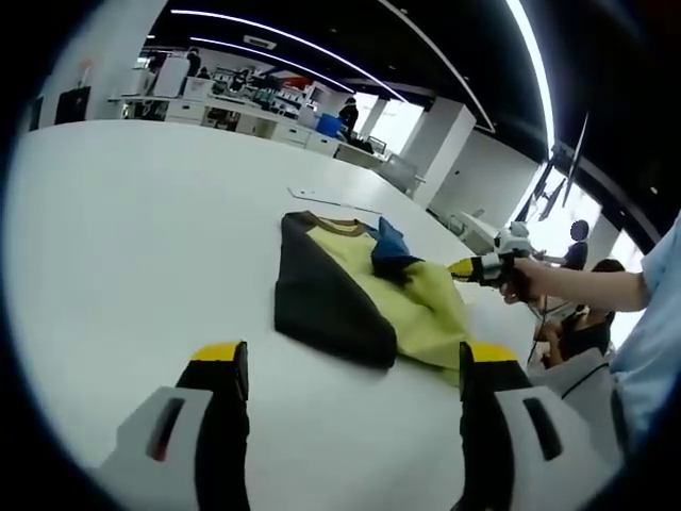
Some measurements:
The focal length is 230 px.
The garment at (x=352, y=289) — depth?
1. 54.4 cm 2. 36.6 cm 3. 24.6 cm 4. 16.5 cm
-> 3
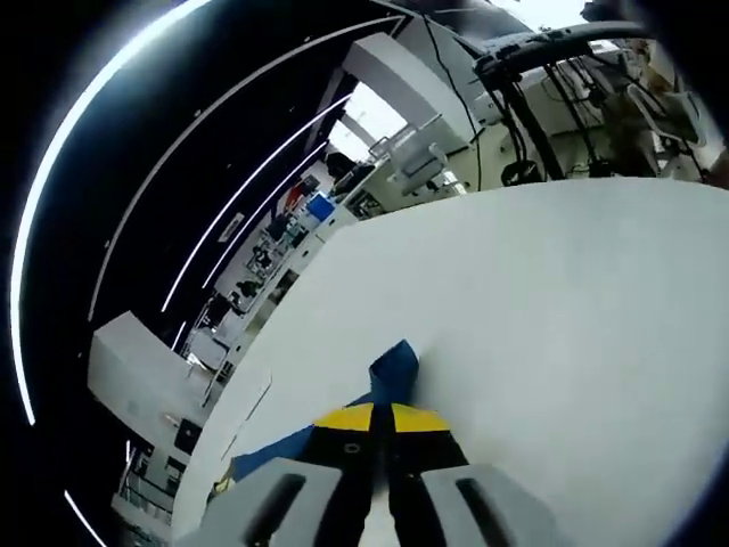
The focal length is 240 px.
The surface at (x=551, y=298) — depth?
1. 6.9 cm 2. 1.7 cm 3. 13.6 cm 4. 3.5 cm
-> 3
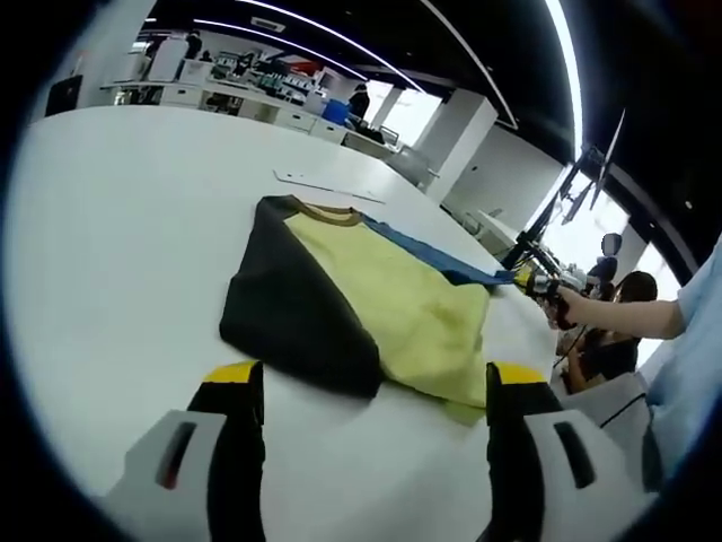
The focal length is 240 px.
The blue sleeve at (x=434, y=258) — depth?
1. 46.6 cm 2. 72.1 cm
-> 1
